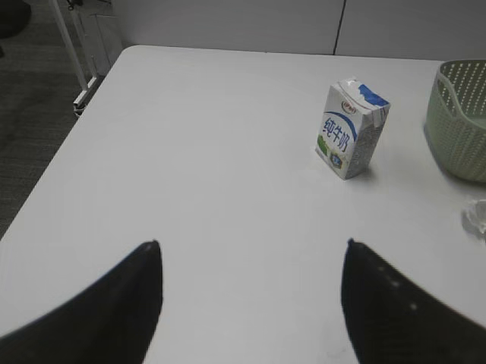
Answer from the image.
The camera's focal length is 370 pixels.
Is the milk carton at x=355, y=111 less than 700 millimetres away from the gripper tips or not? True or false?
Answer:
true
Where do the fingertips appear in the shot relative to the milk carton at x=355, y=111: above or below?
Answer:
below
